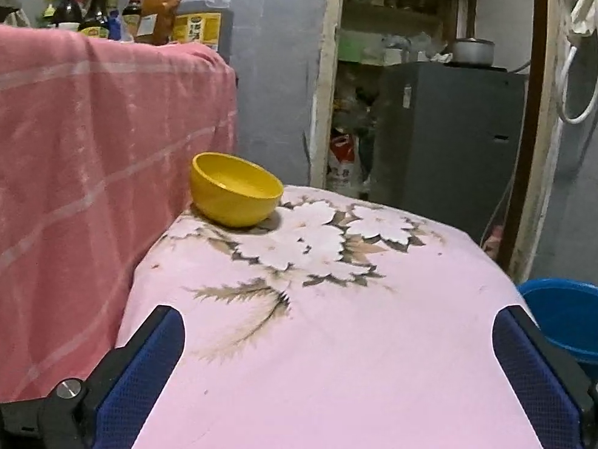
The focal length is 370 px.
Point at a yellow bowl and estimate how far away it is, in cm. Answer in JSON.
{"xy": [222, 201], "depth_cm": 46.2}
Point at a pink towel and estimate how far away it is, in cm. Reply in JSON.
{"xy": [17, 168], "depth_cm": 17.0}
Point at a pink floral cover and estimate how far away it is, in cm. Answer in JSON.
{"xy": [337, 428], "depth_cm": 21.7}
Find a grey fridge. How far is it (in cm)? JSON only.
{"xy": [448, 124], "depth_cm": 135.7}
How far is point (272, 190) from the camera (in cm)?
56.2
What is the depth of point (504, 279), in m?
0.479
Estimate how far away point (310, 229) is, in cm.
54.2
